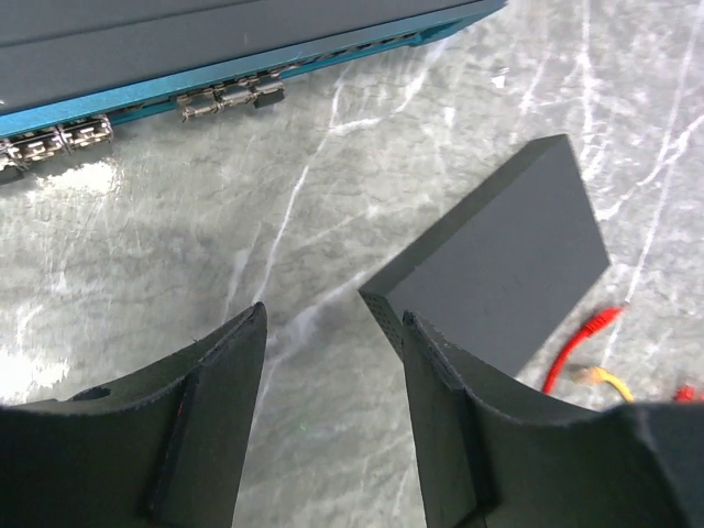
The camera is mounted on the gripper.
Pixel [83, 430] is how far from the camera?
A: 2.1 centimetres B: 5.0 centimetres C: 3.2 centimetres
B
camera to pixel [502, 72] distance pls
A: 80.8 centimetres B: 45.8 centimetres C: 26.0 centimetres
C
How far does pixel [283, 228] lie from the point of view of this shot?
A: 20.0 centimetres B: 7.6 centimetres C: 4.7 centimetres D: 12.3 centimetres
A
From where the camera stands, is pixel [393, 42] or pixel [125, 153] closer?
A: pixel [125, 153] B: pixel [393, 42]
A
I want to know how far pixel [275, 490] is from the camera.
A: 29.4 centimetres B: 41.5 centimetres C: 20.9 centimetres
C
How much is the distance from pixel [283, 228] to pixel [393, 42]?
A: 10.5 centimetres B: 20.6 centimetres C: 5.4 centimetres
A
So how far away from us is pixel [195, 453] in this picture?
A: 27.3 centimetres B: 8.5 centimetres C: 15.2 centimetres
B
